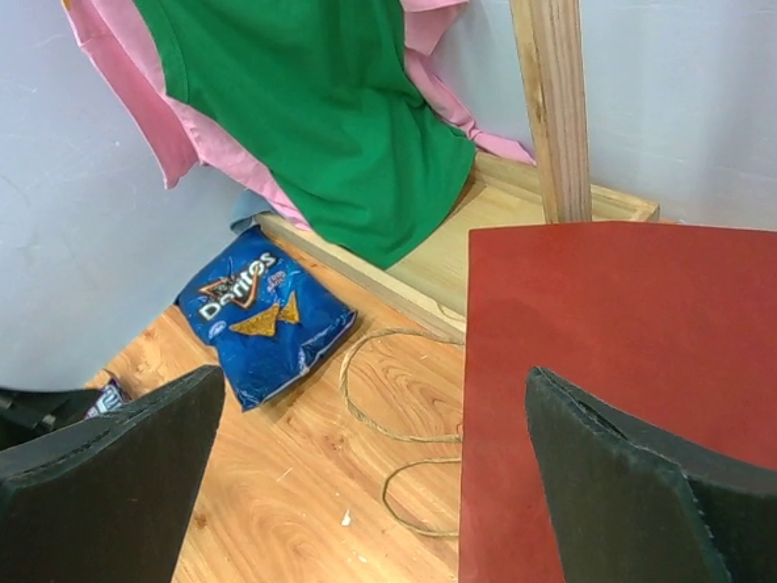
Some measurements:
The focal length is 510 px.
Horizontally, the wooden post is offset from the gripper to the right.
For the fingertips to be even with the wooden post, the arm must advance 25.8 cm.
